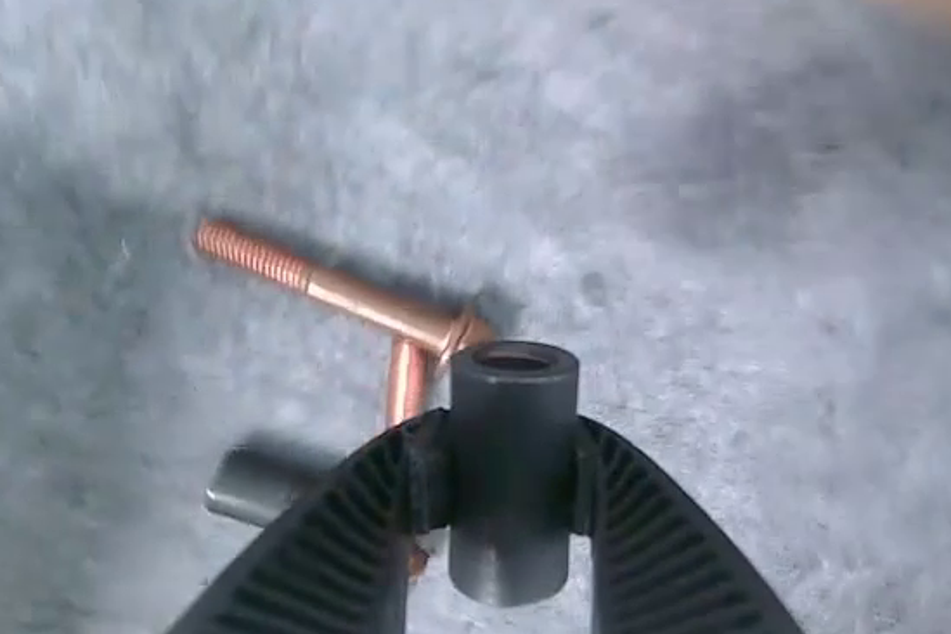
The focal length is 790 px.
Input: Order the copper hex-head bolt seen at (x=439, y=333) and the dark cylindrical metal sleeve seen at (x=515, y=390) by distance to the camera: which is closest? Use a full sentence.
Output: In the depth comparison of the copper hex-head bolt seen at (x=439, y=333) and the dark cylindrical metal sleeve seen at (x=515, y=390), the closer one is the dark cylindrical metal sleeve.
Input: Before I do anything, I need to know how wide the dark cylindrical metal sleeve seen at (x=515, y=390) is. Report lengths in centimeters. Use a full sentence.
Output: The dark cylindrical metal sleeve seen at (x=515, y=390) measures 1.8 cm across.
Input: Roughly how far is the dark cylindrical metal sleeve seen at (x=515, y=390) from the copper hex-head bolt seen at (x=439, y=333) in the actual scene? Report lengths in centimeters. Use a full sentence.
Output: In the real scene, the dark cylindrical metal sleeve seen at (x=515, y=390) and the copper hex-head bolt seen at (x=439, y=333) are separated by 8.5 cm, point to point.
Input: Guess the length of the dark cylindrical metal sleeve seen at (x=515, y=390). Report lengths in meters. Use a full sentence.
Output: The object referred to as the dark cylindrical metal sleeve seen at (x=515, y=390) is roughly 0.041 m long.
